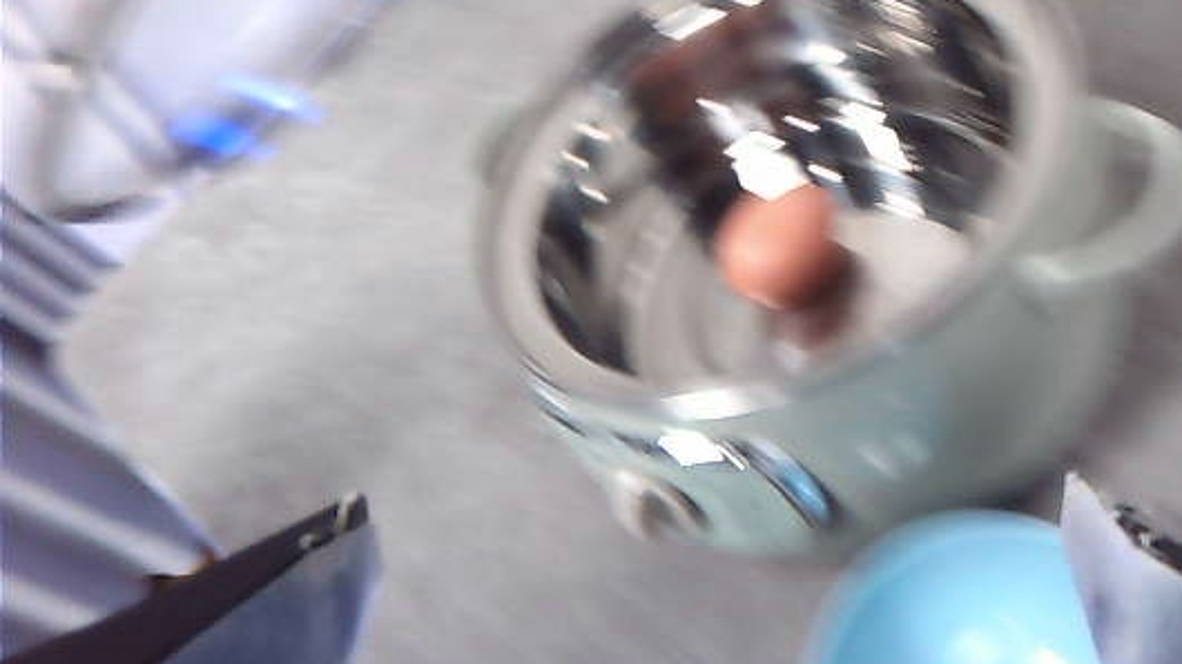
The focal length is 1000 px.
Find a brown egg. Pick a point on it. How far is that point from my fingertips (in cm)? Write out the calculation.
Where the fingertips would meet: pixel (730, 522), depth ≈ 13.4 cm
Brown egg: pixel (781, 255), depth ≈ 41.1 cm
Forward = object depth - fingertip depth = 41.1 - 13.4 = 27.7 cm
Right of the fingertips ≈ 2.1 cm
Down from the fingertips ≈ -5.6 cm
Total distance = √(forward² + right² + down²) = √(27.7² + 2.1² + (-5.6)²) = 28.3 cm
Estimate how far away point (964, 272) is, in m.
0.305
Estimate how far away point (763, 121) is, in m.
0.462
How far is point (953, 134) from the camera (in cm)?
42.8
